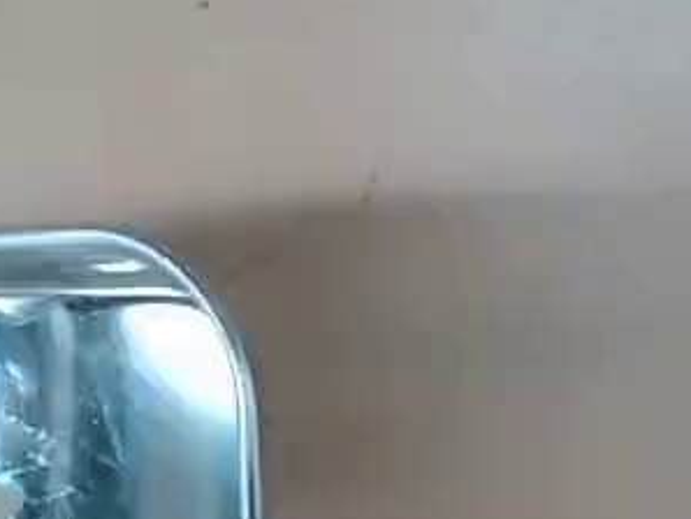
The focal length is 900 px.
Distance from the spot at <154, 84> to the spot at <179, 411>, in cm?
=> Estimated: 25.7 centimeters.
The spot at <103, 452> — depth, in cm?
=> Estimated at 16.2 centimeters.
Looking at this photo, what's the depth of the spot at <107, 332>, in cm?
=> It's 16.2 centimeters away.
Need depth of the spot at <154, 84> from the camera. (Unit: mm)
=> Roughly 386 millimeters from the viewpoint.
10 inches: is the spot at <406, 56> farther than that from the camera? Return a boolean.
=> True
